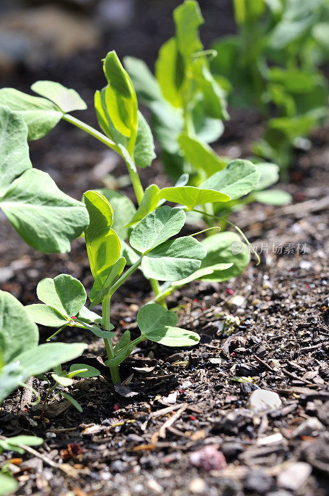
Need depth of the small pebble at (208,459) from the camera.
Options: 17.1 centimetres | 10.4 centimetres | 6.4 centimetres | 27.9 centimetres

27.9 centimetres

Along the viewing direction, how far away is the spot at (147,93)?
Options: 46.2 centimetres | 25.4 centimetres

46.2 centimetres

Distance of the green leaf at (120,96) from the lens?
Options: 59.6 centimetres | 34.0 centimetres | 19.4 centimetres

34.0 centimetres

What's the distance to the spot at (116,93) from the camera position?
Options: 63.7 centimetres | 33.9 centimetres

33.9 centimetres

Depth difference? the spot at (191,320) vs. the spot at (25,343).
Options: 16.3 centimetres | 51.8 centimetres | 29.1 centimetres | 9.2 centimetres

9.2 centimetres

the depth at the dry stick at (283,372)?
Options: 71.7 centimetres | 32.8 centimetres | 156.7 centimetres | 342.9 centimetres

32.8 centimetres

